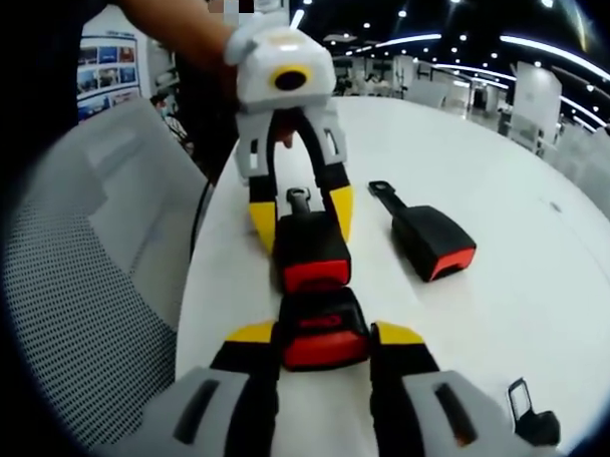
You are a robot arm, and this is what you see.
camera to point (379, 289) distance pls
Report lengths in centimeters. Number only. 14.6
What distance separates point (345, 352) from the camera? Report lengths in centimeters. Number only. 9.4
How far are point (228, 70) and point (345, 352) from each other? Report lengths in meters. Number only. 0.249
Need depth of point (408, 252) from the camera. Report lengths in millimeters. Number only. 159
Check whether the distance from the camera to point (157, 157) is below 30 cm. Yes
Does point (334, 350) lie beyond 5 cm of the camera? Yes
